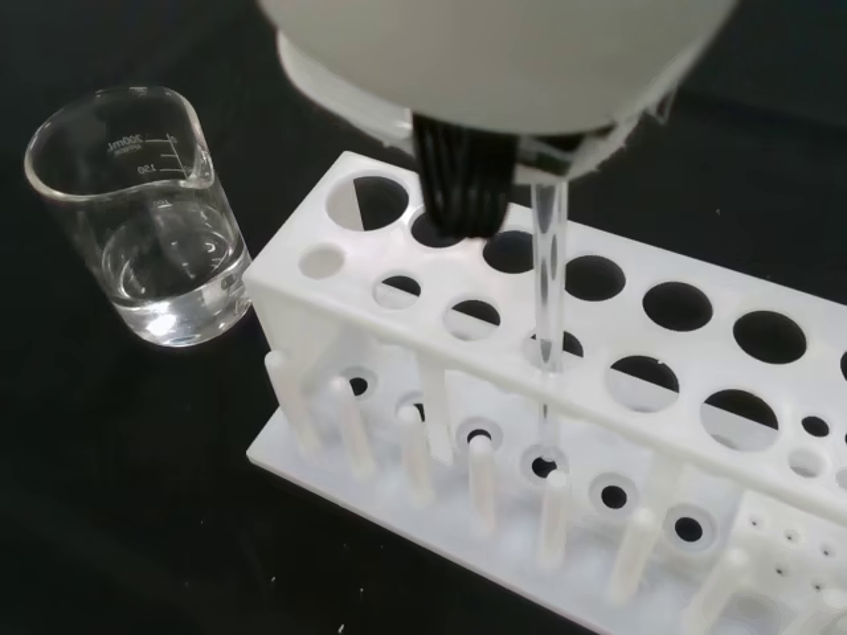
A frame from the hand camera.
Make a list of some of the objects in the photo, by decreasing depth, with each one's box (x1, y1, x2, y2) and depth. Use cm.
- glass beaker: [24, 87, 250, 347], 36.5 cm
- white test tube rack: [245, 153, 847, 635], 24.0 cm

